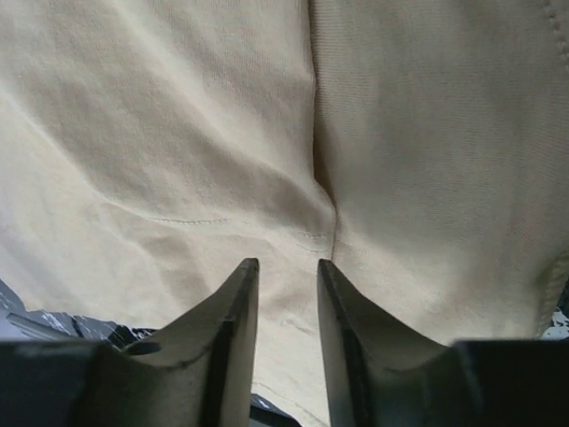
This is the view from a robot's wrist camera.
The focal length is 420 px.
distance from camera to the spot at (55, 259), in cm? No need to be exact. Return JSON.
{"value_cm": 37}
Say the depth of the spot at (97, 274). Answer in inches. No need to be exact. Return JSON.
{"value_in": 14}
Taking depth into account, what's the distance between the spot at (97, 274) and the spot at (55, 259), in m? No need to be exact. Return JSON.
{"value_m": 0.06}
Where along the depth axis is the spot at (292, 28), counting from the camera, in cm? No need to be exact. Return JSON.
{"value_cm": 11}
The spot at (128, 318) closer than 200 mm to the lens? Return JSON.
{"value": false}
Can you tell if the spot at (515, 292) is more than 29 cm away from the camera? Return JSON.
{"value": false}
